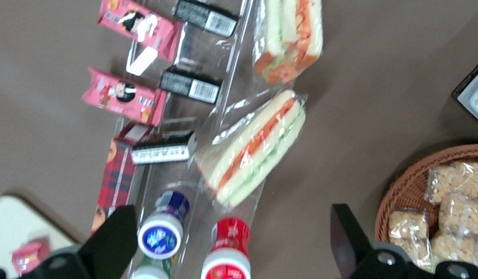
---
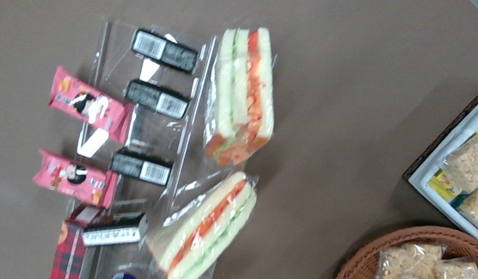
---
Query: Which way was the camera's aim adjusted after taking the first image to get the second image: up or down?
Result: Up
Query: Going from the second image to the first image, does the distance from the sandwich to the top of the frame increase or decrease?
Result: Decrease
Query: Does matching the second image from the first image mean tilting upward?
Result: Yes
